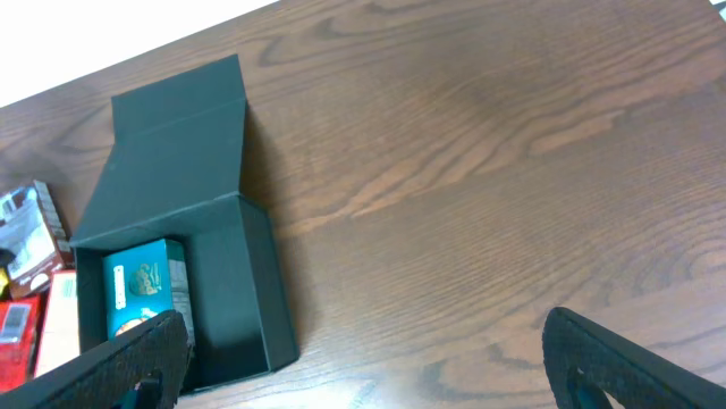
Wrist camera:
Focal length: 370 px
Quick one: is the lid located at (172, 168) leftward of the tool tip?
Yes.

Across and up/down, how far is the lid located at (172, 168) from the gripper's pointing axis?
Left by 22.3 centimeters, then down by 7.2 centimeters.

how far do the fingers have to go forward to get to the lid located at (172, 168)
33.8 centimeters.

